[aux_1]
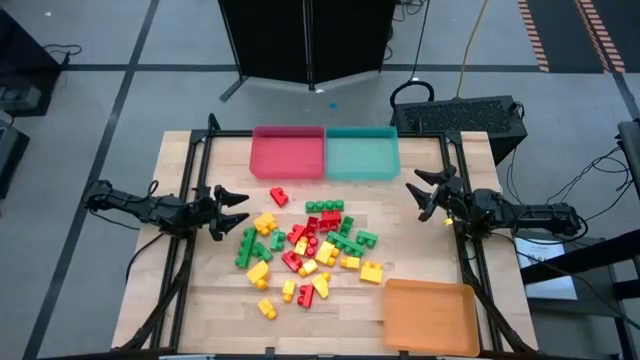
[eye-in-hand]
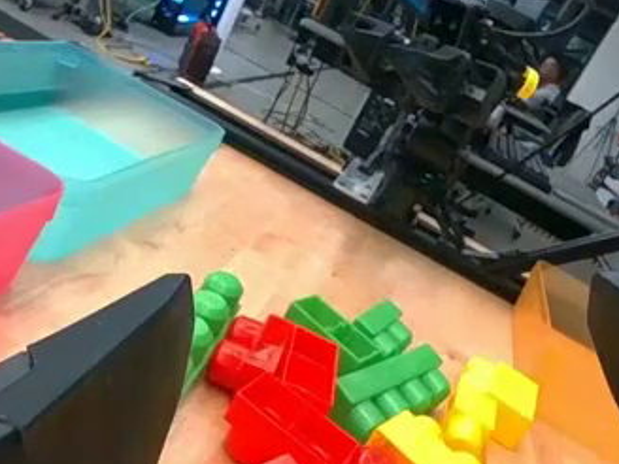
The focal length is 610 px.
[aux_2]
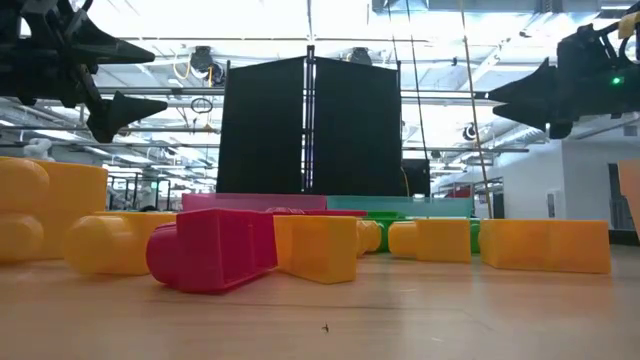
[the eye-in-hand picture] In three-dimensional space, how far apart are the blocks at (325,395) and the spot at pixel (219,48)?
3934 mm.
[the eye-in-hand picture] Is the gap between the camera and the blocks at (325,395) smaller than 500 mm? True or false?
True.
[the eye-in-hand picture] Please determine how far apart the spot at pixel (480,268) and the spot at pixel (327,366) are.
432 mm.
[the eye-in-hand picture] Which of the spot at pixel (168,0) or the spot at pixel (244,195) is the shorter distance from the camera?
The spot at pixel (244,195).
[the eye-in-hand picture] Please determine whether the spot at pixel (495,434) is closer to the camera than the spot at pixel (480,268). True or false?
True.
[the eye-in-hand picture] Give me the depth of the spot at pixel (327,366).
372 mm.
